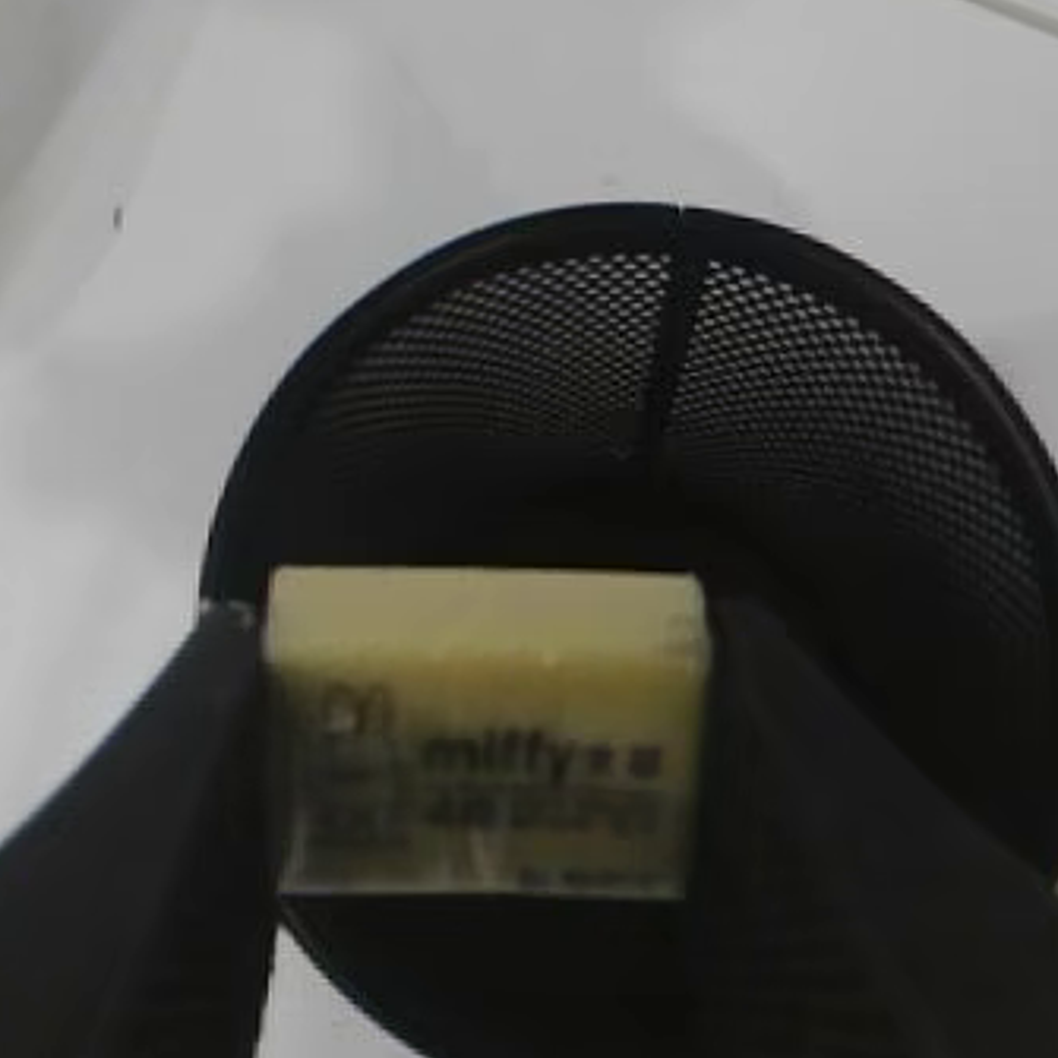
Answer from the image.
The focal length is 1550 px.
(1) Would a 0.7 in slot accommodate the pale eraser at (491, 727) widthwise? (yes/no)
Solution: no
